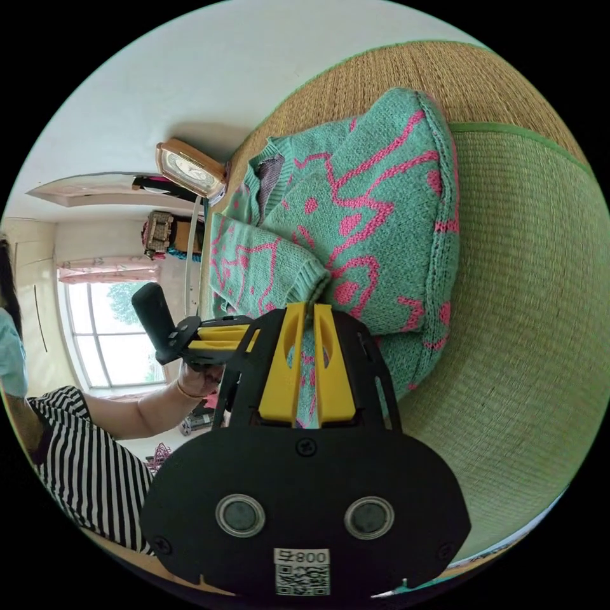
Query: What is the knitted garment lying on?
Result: It is lying on woven matting.
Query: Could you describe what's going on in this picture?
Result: A black and yellow gripper is positioned over a green knitted garment with a pink pattern. A person in a black and white striped top is at the left, with a hand near the gripper's handle. A clock and a bright window can be seen in the room behind.
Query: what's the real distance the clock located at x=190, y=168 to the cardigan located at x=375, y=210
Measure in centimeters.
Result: The real-world distance between the clock located at x=190, y=168 and the cardigan located at x=375, y=210 is approximately 80.3 centimeters.
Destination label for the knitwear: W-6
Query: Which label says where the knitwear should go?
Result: W-6
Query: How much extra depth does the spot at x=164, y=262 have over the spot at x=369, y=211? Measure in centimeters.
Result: From the camera, the spot at x=164, y=262 is more distant than the spot at x=369, y=211 by 205.5 centimeters.
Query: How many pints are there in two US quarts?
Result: Four pints
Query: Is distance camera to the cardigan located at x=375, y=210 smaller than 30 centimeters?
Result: yep
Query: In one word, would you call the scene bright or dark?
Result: Bright
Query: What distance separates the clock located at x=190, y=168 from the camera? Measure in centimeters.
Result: The clock located at x=190, y=168 has a depth from the camera of 48.7 centimeters.
